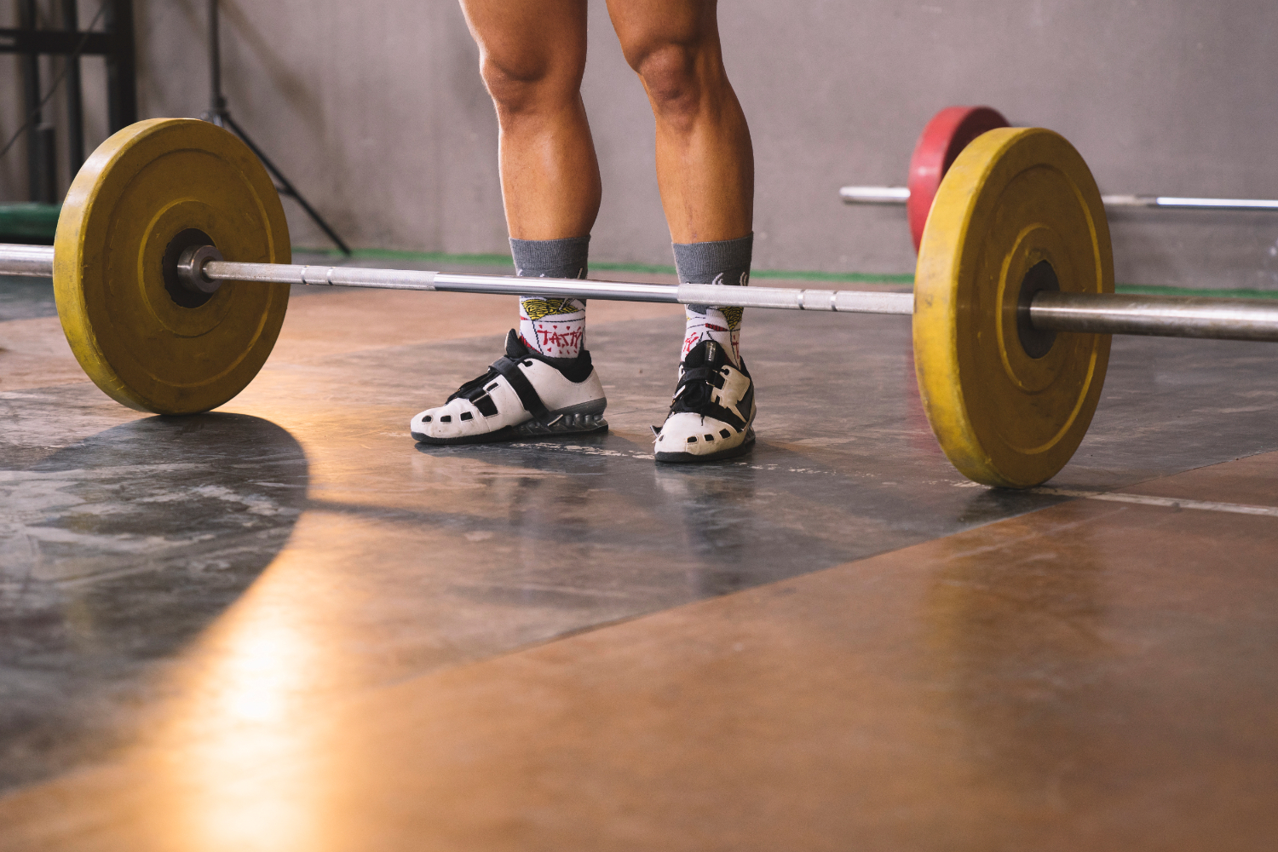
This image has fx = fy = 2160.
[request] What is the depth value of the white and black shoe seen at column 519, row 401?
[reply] I'd estimate 3.129 m.
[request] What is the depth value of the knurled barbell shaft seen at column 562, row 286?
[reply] I'd estimate 2.917 m.
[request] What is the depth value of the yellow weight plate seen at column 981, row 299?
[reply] I'd estimate 2.613 m.
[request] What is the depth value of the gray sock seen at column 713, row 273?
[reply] I'd estimate 3.103 m.
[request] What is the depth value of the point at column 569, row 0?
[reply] I'd estimate 3.102 m.
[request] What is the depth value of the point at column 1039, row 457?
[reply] I'd estimate 2.740 m.
